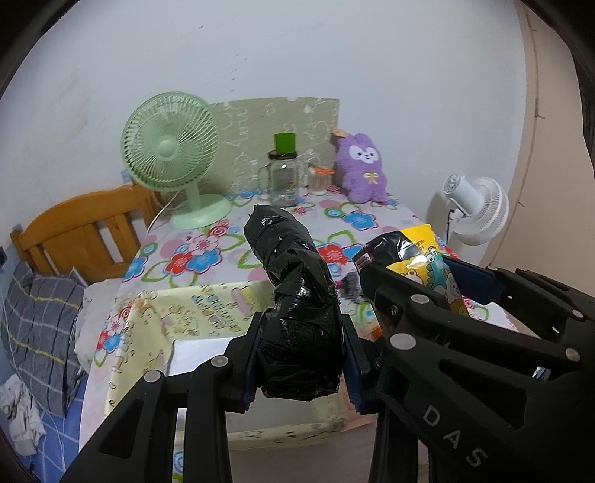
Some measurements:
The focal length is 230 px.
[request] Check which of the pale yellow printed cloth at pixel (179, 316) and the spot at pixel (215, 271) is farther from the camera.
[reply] The spot at pixel (215, 271).
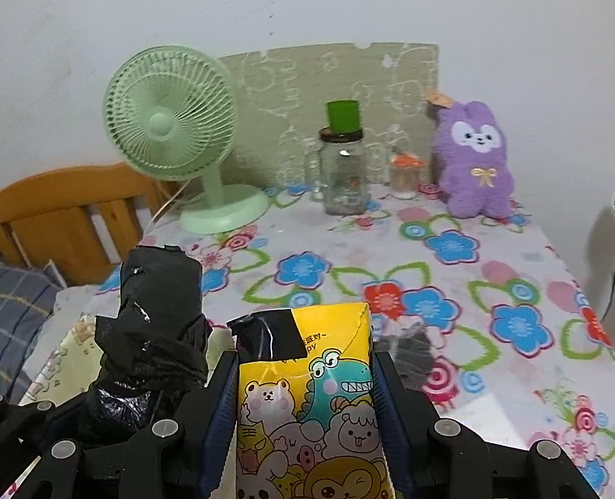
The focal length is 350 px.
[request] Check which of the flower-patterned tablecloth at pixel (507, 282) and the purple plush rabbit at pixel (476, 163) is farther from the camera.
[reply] The purple plush rabbit.
